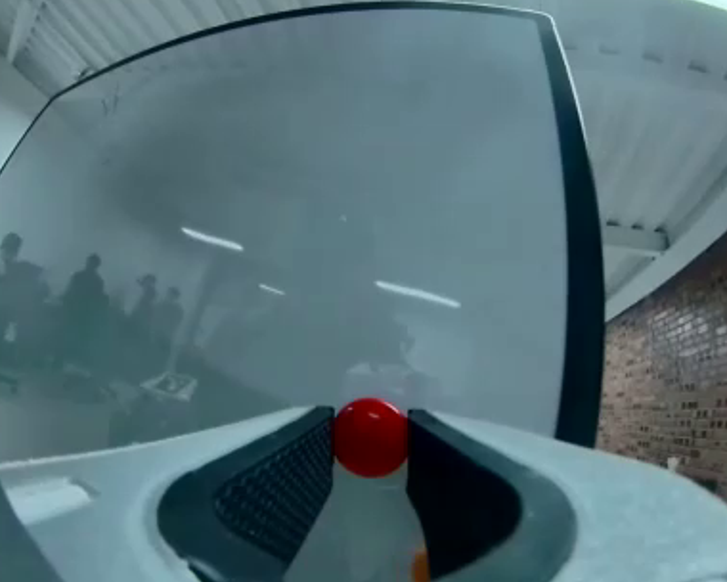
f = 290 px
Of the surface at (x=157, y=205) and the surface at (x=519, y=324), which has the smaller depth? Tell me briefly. Closer: the surface at (x=519, y=324)
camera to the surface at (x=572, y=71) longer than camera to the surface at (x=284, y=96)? yes
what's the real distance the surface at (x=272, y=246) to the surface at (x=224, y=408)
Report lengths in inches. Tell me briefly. Close to 3.7 inches.
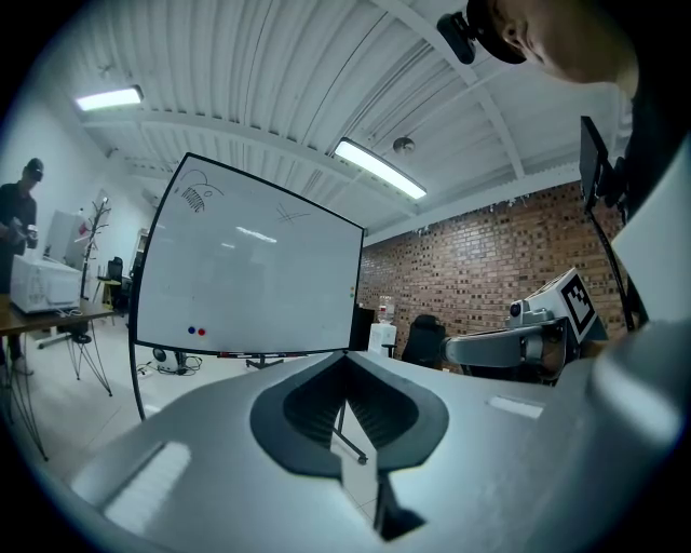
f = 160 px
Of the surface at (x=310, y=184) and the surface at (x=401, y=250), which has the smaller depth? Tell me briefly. Closer: the surface at (x=310, y=184)
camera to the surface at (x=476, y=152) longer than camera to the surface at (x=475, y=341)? yes
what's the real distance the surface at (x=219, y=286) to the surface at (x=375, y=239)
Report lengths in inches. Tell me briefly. Close to 132.2 inches.
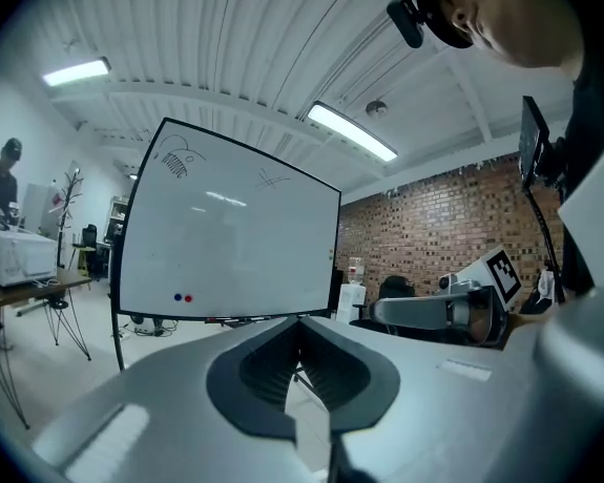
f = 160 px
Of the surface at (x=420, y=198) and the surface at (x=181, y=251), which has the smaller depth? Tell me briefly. Closer: the surface at (x=181, y=251)
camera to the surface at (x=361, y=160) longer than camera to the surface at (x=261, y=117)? yes
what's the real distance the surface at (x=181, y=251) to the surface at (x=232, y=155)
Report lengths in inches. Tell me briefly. Close to 20.3 inches.
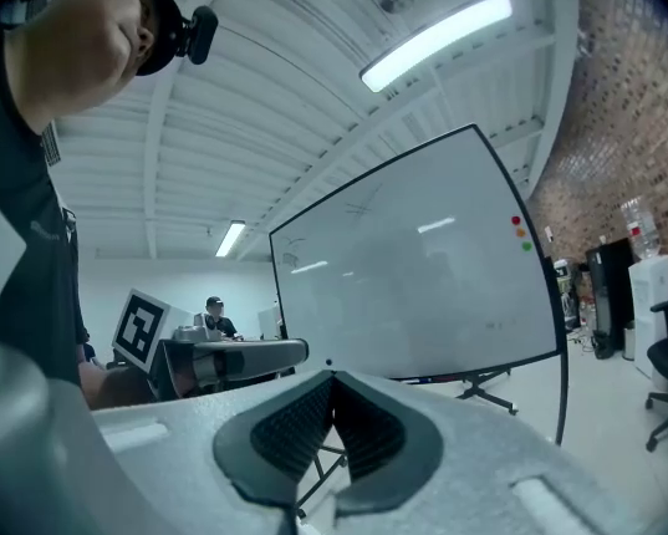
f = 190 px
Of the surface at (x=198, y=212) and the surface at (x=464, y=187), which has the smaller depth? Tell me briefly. Closer: the surface at (x=464, y=187)
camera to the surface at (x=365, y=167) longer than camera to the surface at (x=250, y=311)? no
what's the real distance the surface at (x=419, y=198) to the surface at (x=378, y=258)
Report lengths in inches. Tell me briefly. Close to 11.2 inches.
